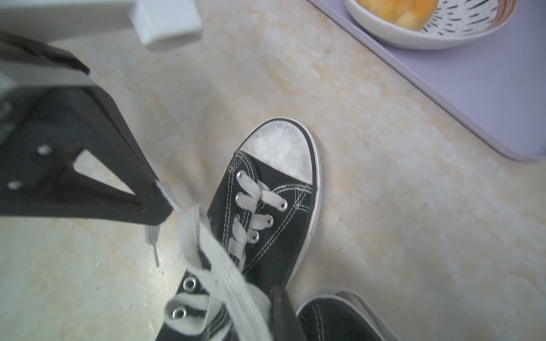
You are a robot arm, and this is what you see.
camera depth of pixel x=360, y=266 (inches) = 6.4
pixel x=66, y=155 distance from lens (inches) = 3.5
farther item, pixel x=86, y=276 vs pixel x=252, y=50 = pixel x=252, y=50
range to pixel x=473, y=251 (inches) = 6.5
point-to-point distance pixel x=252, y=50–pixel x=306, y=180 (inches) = 7.4
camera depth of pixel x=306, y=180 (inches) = 6.1
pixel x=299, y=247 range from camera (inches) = 5.7
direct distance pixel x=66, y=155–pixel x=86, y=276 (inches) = 5.2
